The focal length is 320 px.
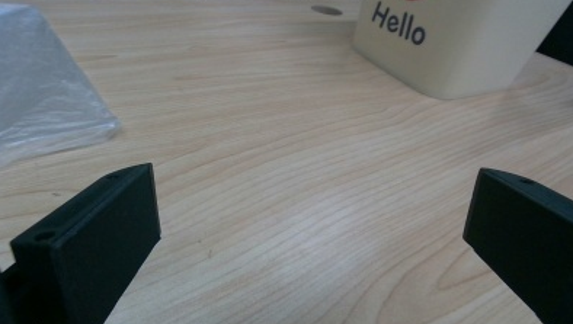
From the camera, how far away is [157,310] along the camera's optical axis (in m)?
0.12

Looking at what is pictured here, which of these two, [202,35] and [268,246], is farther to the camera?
[202,35]

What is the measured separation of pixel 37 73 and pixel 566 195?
1.268 feet

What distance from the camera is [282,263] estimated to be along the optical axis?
0.14m

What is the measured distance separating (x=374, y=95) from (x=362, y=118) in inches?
1.93

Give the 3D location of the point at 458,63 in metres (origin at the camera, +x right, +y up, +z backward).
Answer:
(0.151, 0.087, -0.278)

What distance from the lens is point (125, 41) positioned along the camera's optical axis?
11.65 inches

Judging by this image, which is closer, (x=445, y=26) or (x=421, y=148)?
(x=421, y=148)

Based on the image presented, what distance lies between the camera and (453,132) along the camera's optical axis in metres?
0.26

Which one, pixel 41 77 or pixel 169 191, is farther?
pixel 41 77

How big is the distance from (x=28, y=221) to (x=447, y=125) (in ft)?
0.94

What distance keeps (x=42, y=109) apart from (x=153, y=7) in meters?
0.24

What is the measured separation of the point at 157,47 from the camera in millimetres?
296

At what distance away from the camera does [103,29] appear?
1.017 ft

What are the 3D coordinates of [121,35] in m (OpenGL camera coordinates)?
(-0.160, 0.123, -0.304)

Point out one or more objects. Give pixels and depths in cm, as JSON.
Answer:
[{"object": "plastic bag", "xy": [26, 100], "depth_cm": 20.3}, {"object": "bin", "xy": [460, 41], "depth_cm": 26.8}]

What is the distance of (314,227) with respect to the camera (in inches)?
6.33

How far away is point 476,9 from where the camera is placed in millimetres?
251
